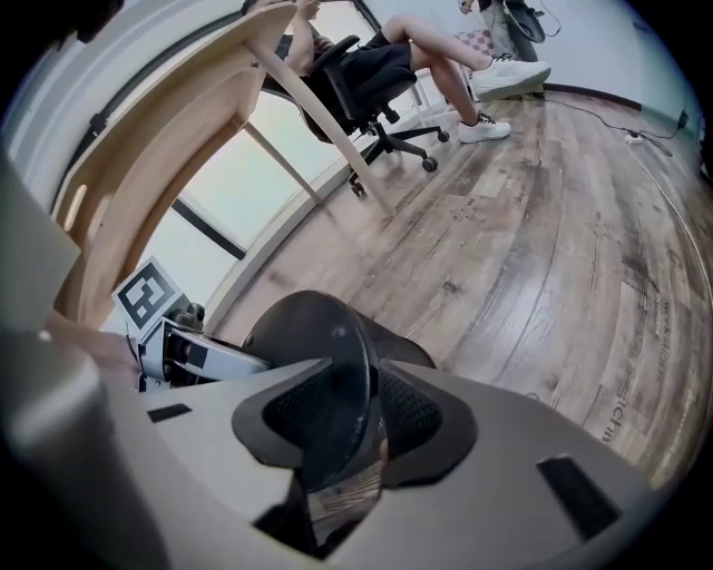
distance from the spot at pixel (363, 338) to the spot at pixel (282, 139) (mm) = 1543
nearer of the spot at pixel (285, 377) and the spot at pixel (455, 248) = spot at pixel (285, 377)
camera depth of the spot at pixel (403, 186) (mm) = 677
